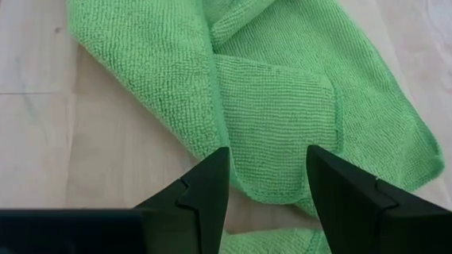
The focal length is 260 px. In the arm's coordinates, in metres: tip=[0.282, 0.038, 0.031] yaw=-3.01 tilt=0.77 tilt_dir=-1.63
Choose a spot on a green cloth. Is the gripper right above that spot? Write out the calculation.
Green cloth: pixel (261, 178)
Where the gripper would land: (252, 168)
Offset right in the picture ≈ 0.005 m
Offset up in the picture ≈ -0.005 m
Picture right, in the arm's axes = (cos(yaw), sin(yaw)) = (cos(-3.01), sin(-3.01)) = (-0.991, -0.131)
Picture up, in the arm's axes = (-sin(yaw), cos(yaw)) = (0.131, -0.991)
Move = offset right × picture right + offset up × picture up = 0.005 × (-0.991, -0.131) + (-0.005) × (0.131, -0.991) = (-0.006, 0.004) m
Target = tip + move = (0.282, 0.038) + (-0.006, 0.004) = (0.276, 0.042) m
Length of the move = √((-0.006)² + 0.004²) = 0.007 m
Lined up (within 0.02 m)? 0.007 < 0.02, so yes
